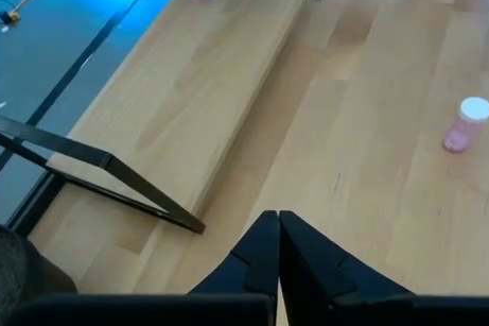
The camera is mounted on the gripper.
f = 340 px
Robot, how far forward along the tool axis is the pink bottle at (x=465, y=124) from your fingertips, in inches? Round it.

9 in

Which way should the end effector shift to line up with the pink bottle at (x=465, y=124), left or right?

Right

